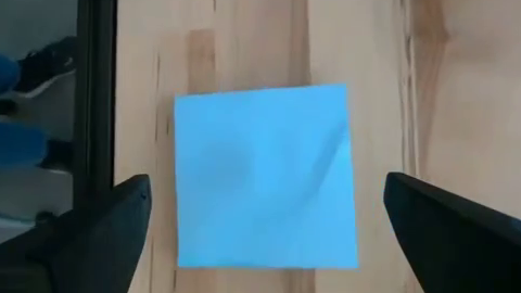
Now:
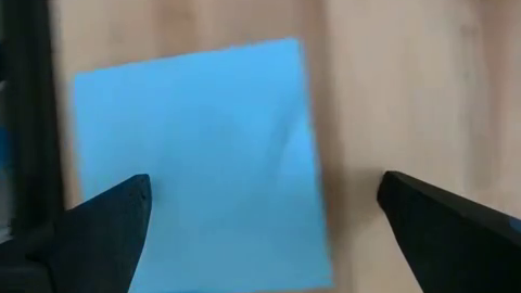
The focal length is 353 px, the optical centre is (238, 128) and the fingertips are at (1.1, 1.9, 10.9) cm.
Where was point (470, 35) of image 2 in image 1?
[410, 83]
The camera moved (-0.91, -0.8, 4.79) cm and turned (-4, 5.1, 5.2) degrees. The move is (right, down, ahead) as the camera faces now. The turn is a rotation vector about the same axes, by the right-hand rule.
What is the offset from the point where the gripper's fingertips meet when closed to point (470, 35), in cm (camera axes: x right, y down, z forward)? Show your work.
Match in image 1: (410, 83)
Lens distortion: small
Without the rotation = (410, 83) rotated by (4, -5.1, -5.2) degrees = (369, 46)
Parallax in x = 369 - 470 = -101 px
Pixels from centre = 369 - 238 = 131 px
Depth = (focal length * move right - pixels from centre * move ahead) / parallax = (353 * (-0.91) - 131 * 4.79) / (-101) = (-321.23 - 627.49) / (-101) = -948.72 / (-101) = 9.4 cm
Right of the camera = (x - centre x) * depth / focal length = (470 - 238) * 9.4 / 353 = 6.2 cm
Down from the camera = (y - centre y) * depth / focal length = (35 - 128) * 9.4 / 353 = -2.5 cm
From the fingertips = (right, down, depth) - fingertips = (6.2, -2.5, 9.4) - (1.1, 1.9, 10.9) = (5.1, -4.4, -1.5) cm
Between the fingers? no
